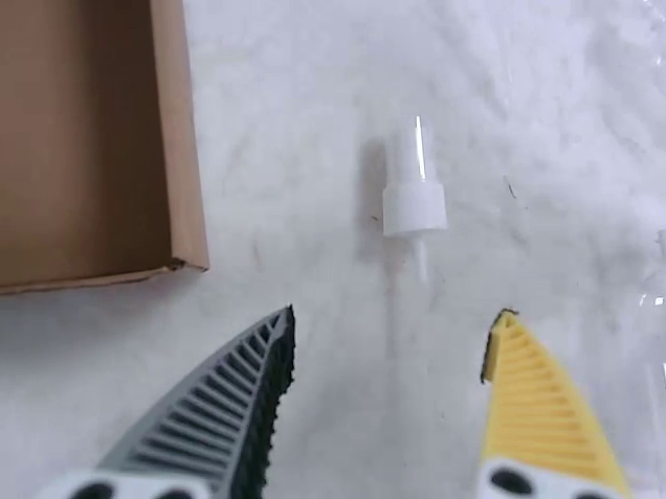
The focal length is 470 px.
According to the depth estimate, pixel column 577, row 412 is 10.2 centimeters from the camera.
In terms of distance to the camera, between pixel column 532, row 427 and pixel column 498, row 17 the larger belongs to pixel column 498, row 17.
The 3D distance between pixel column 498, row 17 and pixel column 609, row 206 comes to 9.6 centimeters.
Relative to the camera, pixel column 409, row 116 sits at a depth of 19.8 centimeters.
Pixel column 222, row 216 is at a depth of 17.8 centimeters.
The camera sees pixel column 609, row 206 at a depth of 20.7 centimeters.
